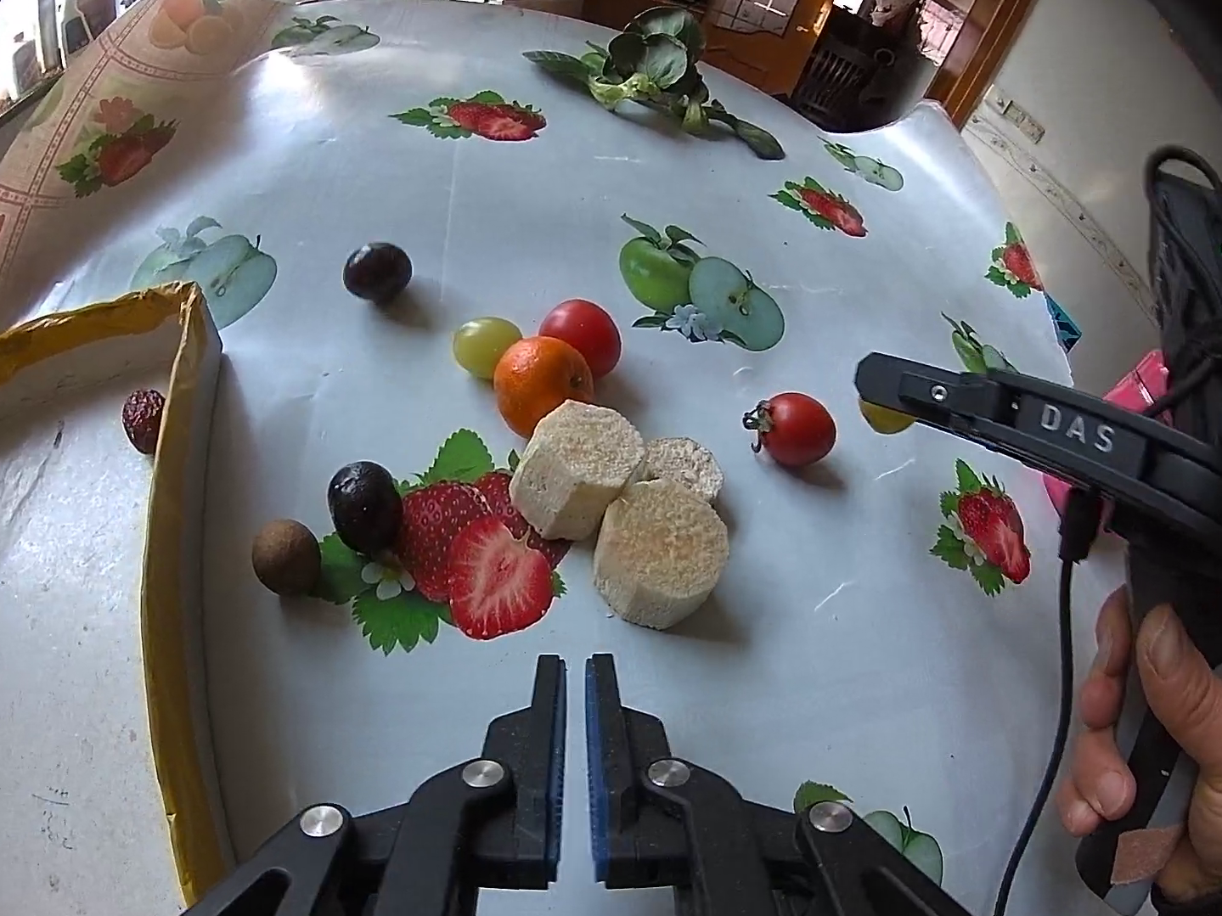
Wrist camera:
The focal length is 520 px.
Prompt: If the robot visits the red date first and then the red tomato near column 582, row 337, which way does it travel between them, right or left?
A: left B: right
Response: B

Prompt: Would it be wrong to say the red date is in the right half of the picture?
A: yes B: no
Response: A

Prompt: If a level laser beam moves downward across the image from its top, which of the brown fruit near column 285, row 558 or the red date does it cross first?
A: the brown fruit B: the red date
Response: B

